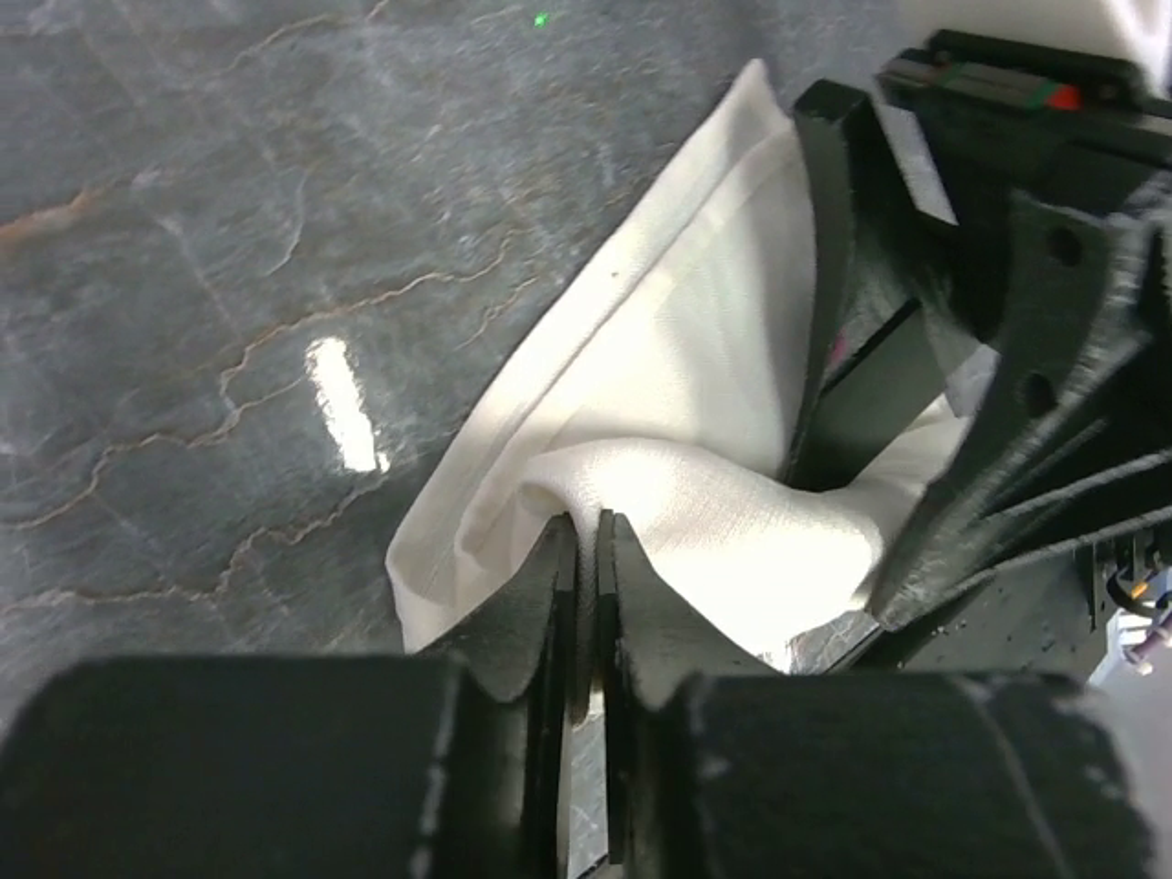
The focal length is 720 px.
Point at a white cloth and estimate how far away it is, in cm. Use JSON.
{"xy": [645, 403], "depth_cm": 19.0}
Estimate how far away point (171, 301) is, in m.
0.124
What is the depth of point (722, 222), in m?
0.203
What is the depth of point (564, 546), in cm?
12.1
